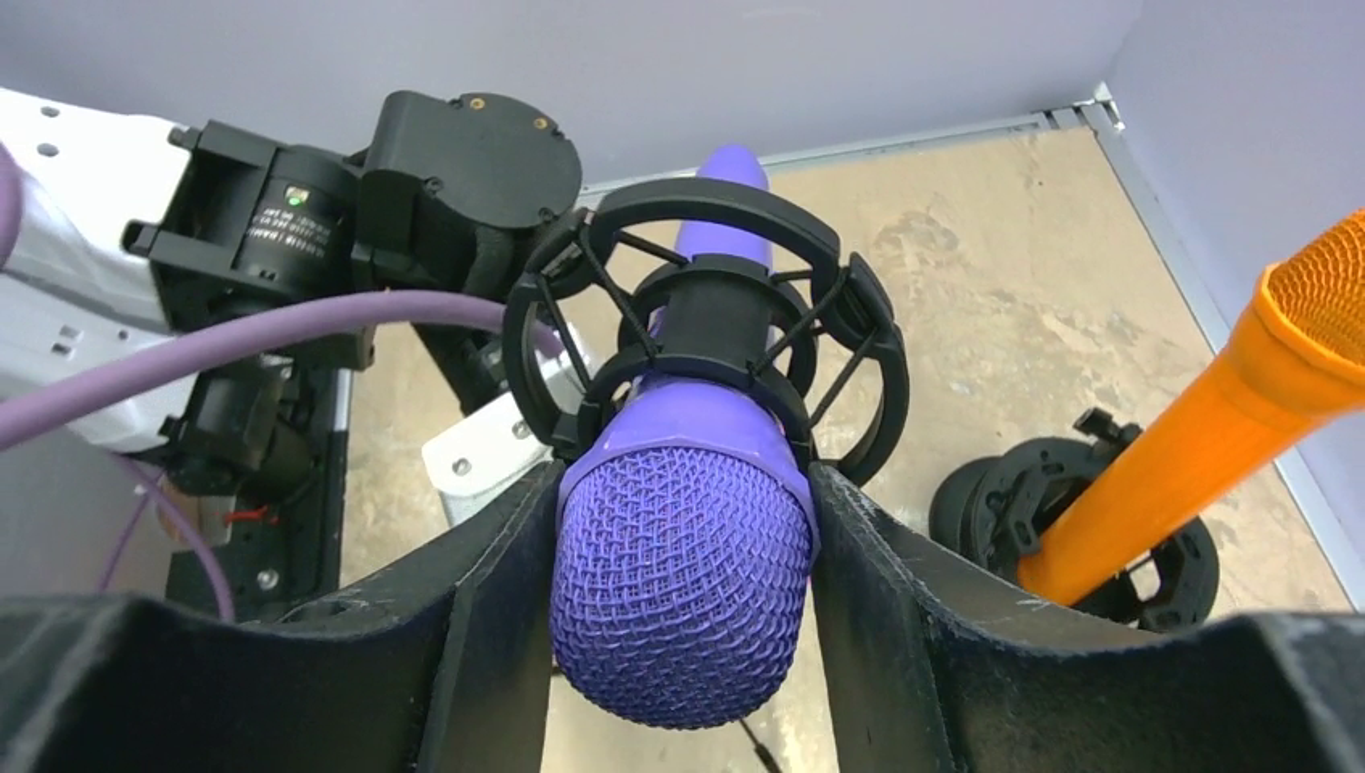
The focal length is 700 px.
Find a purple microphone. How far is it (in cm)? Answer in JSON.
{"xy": [684, 556], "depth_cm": 10.2}
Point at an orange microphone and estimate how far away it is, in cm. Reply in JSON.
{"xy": [1282, 382], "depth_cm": 20.5}
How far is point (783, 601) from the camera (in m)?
0.091
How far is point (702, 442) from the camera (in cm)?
11.7
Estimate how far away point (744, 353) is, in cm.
14.7
